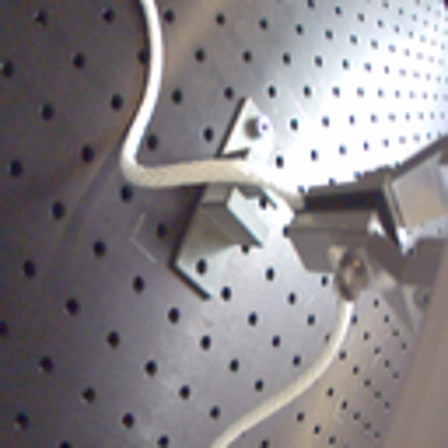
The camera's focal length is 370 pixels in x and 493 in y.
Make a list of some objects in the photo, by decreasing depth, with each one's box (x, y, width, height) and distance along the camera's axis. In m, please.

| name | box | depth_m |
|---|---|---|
| silver metal bracket | [175, 98, 98, 200] | 0.186 |
| gray metal block | [203, 189, 67, 56] | 0.181 |
| white cable | [119, 0, 182, 206] | 0.138 |

